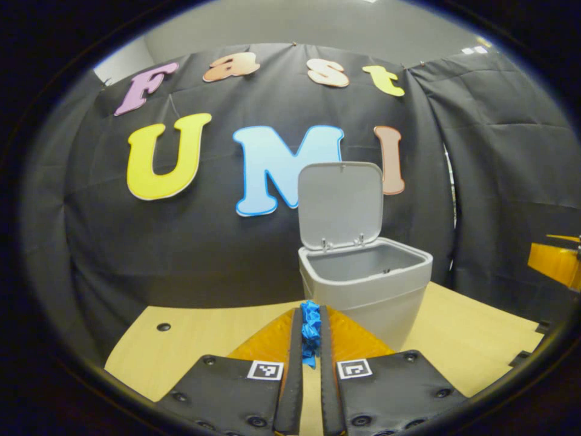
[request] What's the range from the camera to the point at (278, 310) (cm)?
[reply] About 61 cm.
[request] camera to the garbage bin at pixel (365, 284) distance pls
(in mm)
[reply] 223 mm or so.
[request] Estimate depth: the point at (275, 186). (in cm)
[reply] About 63 cm from the camera.
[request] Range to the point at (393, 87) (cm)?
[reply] About 70 cm from the camera.
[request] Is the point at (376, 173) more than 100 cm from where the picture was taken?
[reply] No
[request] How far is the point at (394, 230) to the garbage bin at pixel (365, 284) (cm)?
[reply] The distance is about 65 cm.
